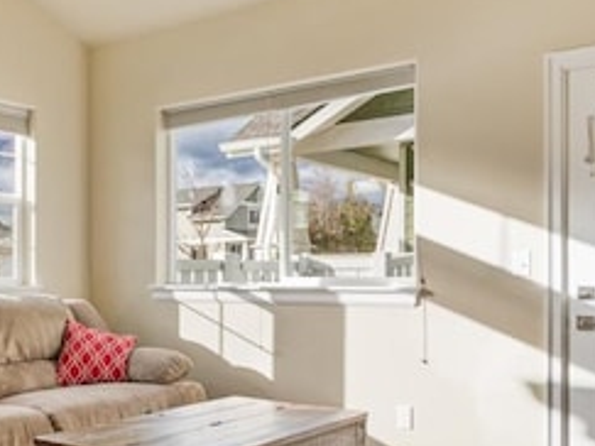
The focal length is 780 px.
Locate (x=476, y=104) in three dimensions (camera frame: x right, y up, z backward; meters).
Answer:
(0.87, 0.59, -4.16)

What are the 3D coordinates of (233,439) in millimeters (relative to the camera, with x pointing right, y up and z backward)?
(-237, -789, -2784)

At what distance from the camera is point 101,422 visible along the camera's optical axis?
3800mm

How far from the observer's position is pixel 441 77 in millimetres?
4249

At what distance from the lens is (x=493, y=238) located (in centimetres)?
405

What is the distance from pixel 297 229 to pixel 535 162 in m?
1.41

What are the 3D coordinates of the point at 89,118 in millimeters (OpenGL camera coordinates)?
(-1519, 752, -5543)

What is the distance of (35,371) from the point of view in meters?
4.30

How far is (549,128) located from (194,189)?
2250mm

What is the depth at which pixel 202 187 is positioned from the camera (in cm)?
517

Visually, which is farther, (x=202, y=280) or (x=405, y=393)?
(x=202, y=280)

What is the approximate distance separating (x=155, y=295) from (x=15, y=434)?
6.20 feet

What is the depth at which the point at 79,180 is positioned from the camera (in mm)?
5447

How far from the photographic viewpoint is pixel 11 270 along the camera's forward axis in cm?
501

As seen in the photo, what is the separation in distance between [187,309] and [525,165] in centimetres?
223

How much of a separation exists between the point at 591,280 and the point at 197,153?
2539 mm

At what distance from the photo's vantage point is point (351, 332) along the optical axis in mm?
4402

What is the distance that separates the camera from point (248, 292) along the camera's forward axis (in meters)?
4.76

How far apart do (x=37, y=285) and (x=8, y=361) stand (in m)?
0.93

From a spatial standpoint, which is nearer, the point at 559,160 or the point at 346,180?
the point at 559,160
